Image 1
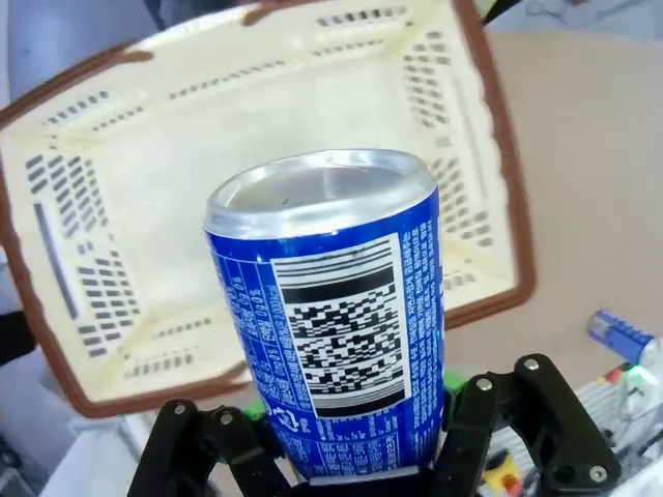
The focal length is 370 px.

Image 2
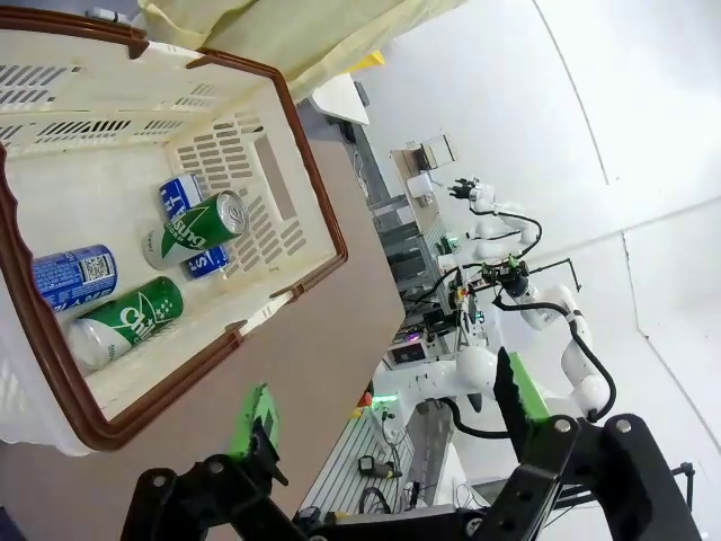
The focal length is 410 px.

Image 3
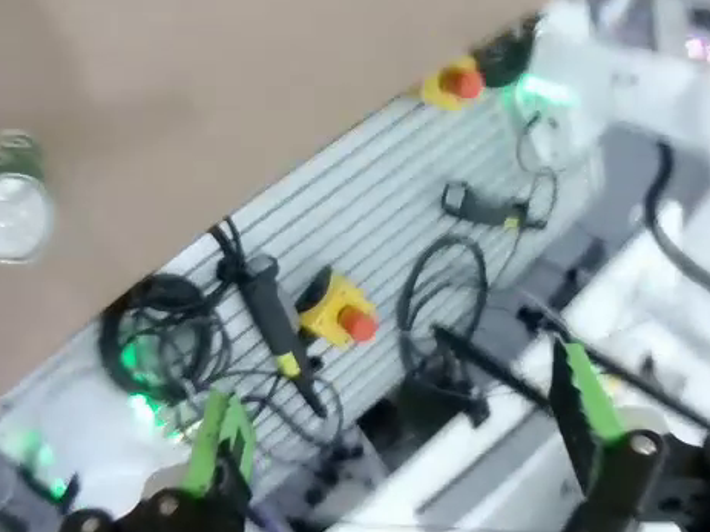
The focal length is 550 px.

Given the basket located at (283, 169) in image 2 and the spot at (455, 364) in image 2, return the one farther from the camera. spot at (455, 364) in image 2
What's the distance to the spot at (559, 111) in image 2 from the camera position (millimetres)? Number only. 3660
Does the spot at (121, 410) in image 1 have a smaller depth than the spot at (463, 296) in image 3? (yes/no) Yes.
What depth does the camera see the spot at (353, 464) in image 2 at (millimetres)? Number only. 1019
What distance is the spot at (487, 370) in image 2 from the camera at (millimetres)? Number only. 1030
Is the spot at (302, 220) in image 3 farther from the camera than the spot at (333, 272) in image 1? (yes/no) Yes.
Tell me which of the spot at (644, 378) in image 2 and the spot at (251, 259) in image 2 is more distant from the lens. spot at (644, 378) in image 2
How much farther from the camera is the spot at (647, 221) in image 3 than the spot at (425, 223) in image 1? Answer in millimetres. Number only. 527
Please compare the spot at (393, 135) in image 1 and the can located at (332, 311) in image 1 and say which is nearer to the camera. can located at (332, 311) in image 1
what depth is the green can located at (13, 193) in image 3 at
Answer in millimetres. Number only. 250
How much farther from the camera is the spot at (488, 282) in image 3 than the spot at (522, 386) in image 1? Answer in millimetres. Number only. 834
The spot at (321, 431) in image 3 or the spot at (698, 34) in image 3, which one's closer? spot at (321, 431) in image 3
